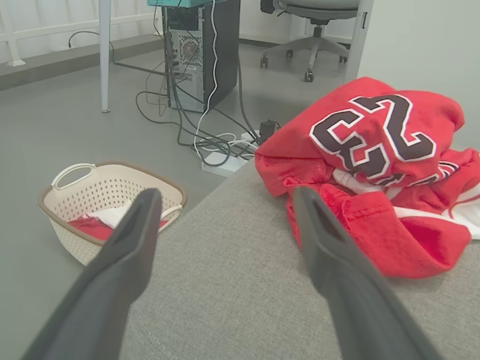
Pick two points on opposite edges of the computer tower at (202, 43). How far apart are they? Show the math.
Real size ~ 41.2 cm
Opposite edges: (201, 5), (206, 109)
Size in the image = sqrt((206 - 201)**2 + (109 - 5)**2) = 104 px
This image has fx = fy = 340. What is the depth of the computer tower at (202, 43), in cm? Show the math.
Distance = focal length * real size / size in the image = 340 * 41.2 / 104 = 134.7 cm
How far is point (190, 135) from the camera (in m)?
1.329
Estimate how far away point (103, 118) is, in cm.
145.2
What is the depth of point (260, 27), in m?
2.831
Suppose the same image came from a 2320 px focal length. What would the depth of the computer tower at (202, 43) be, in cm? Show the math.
Distance = focal length * real size / size in the image = 2320 * 41.2 / 104 = 919.1 cm
